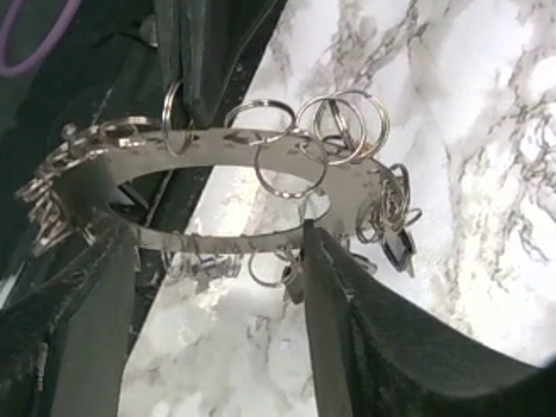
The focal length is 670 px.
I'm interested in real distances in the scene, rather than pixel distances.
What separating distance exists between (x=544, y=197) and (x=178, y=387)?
255 mm

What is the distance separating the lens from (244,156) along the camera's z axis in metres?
0.203

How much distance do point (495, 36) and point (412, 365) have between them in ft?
1.437

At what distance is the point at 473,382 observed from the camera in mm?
69

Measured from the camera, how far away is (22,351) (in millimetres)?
83

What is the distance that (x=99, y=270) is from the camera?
0.385ft

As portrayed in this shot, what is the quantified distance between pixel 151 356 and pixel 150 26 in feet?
0.784

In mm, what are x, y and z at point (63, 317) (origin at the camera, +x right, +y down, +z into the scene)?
(-31, 16, 96)

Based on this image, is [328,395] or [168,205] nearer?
[328,395]

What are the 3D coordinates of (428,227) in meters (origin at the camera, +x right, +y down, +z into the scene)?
(0.094, 0.012, 0.426)

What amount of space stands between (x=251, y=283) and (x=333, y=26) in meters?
0.198

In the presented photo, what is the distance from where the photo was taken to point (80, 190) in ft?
0.734

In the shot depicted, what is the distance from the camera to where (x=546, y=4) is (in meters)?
0.474

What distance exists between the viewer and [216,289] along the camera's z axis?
0.422 meters

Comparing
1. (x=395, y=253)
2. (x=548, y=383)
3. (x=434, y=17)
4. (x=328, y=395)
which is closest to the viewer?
(x=548, y=383)

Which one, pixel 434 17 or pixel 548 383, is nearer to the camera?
pixel 548 383

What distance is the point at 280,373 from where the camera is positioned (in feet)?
1.320

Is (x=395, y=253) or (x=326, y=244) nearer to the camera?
(x=326, y=244)

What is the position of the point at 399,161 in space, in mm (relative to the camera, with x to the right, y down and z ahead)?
(79, -31, 442)

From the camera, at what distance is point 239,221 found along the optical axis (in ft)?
1.431

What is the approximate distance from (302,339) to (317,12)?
0.778 feet

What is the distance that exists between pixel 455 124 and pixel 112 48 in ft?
0.829

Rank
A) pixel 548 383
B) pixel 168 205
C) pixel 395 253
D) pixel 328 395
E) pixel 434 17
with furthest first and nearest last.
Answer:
pixel 434 17, pixel 168 205, pixel 395 253, pixel 328 395, pixel 548 383
